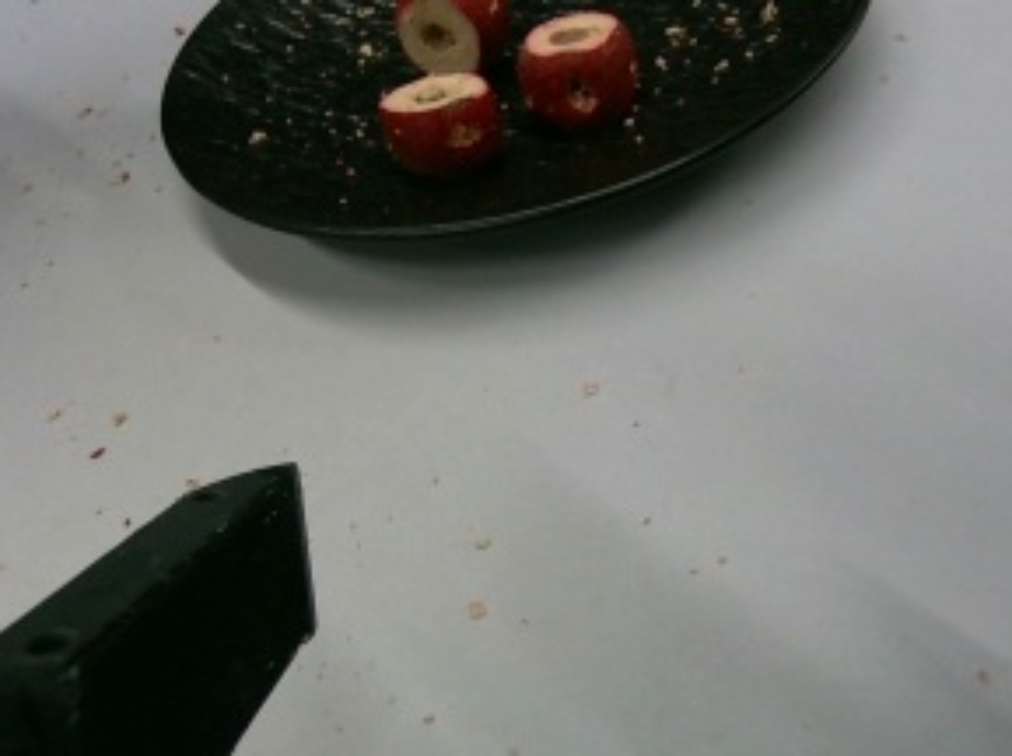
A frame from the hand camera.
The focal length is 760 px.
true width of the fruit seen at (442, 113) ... 2.7 centimetres.
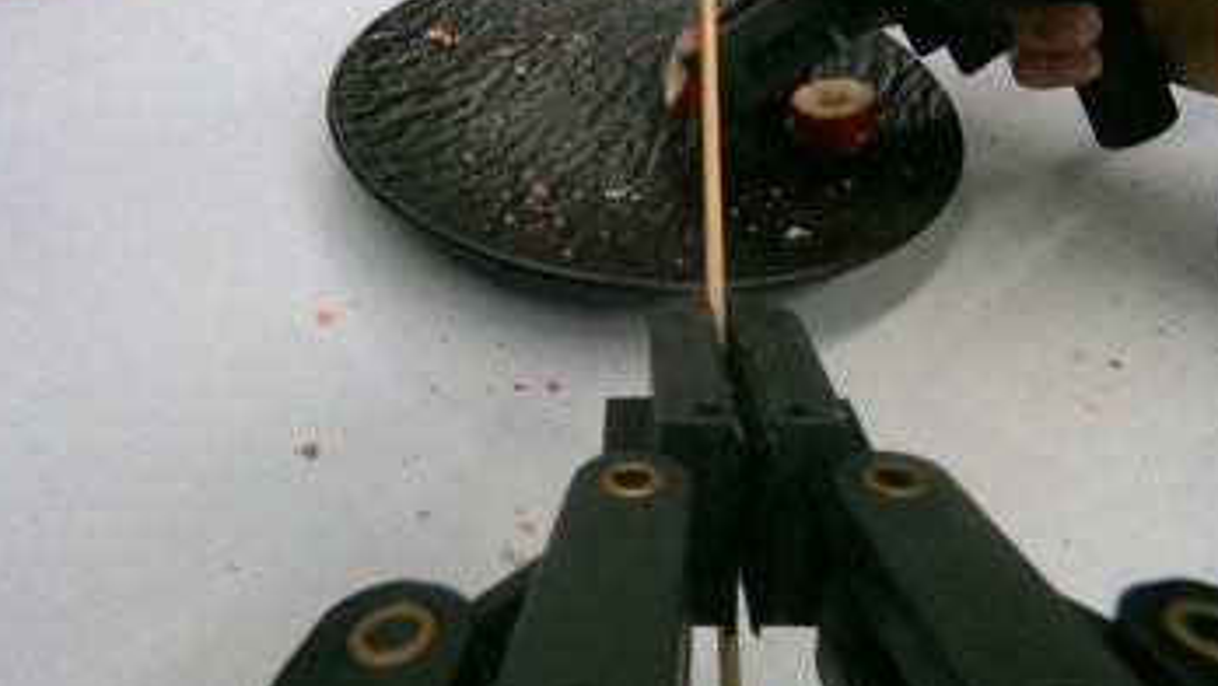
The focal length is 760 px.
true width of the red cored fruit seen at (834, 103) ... 2.8 centimetres.
